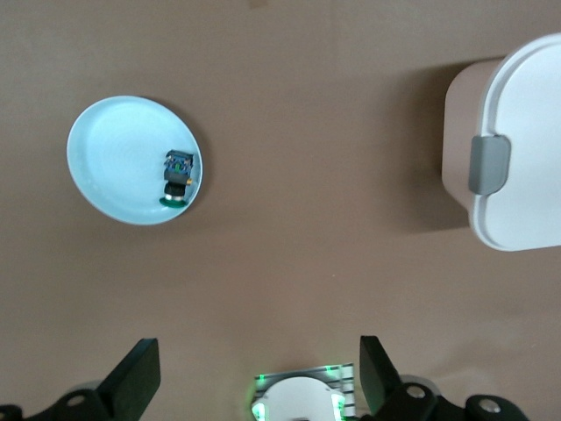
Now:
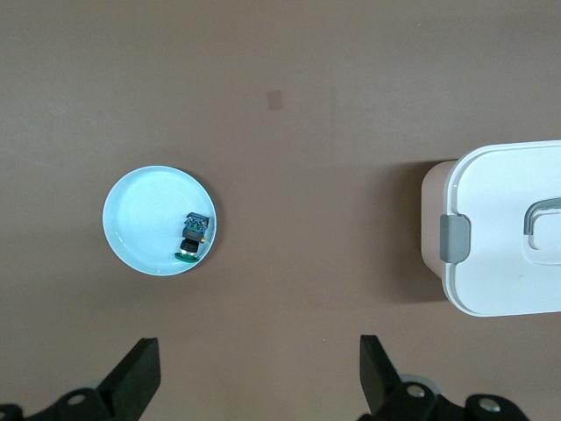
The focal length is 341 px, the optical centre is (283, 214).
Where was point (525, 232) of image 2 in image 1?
out of view
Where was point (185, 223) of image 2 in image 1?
[165, 164]
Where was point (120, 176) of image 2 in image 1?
[79, 113]
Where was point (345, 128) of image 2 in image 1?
[350, 26]
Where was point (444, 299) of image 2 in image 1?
[466, 227]
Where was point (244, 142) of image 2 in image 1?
[222, 56]
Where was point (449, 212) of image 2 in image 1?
[484, 133]
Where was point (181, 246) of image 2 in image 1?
[166, 190]
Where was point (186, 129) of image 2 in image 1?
[147, 44]
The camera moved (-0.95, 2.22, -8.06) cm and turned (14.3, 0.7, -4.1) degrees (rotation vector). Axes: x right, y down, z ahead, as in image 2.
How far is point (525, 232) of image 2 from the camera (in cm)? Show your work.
In image 1: out of view, so can't triangulate
Estimated depth ≈ 44.4 cm
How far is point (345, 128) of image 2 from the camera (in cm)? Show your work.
In image 1: (350, 26)
Lens distortion: small
Without the rotation = (350, 26) rotated by (-14.3, -0.7, 4.1) degrees = (349, 130)
Parallax in x = 349 - 345 = 4 px, too small to triangulate
Estimated depth ≈ 56.8 cm
